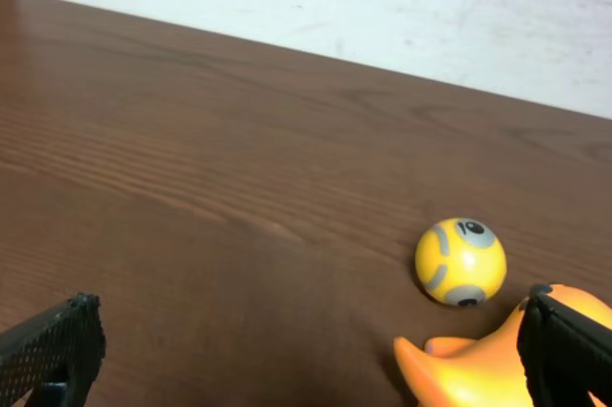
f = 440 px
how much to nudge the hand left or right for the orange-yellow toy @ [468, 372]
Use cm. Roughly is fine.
8 cm to the right
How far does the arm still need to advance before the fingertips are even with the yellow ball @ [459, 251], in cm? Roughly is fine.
Around 15 cm
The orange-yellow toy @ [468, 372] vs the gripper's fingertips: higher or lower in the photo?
Lower
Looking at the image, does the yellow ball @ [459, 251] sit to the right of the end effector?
Yes
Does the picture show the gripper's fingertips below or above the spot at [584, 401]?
Above
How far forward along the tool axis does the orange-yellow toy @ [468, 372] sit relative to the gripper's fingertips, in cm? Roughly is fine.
Around 7 cm
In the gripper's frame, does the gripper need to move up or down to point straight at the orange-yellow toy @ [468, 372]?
Down
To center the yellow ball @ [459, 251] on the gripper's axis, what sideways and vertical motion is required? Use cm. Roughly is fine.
10 cm to the right, 10 cm down
